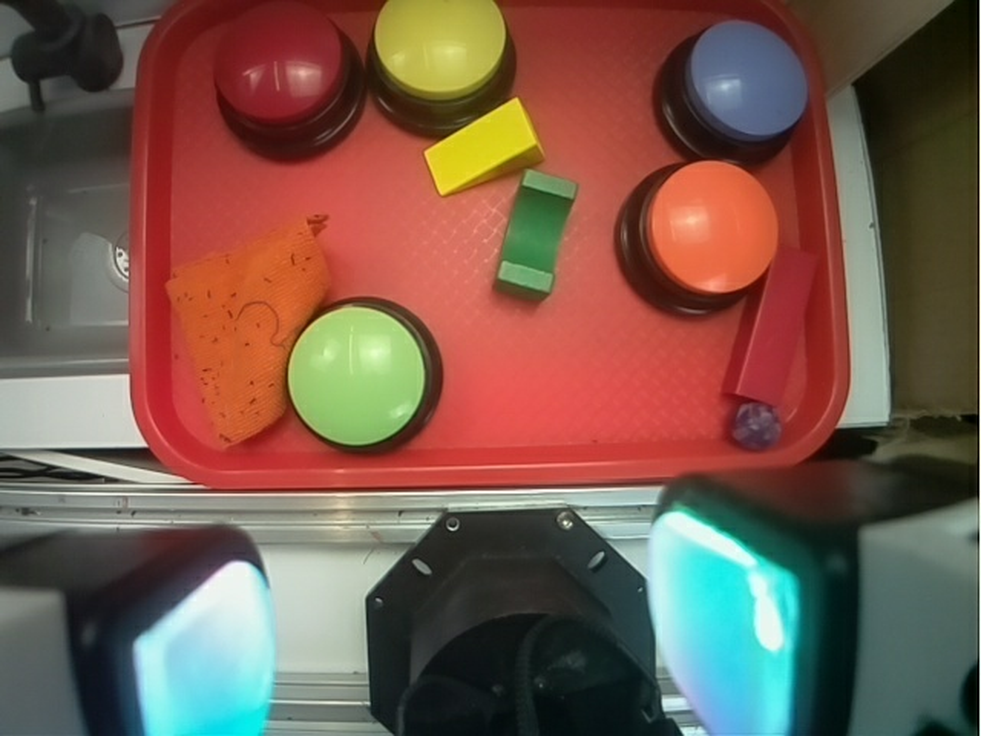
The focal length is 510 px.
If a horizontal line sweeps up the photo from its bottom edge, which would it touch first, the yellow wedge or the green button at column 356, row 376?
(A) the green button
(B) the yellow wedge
A
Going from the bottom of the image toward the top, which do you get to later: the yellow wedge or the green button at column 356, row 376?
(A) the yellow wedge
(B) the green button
A
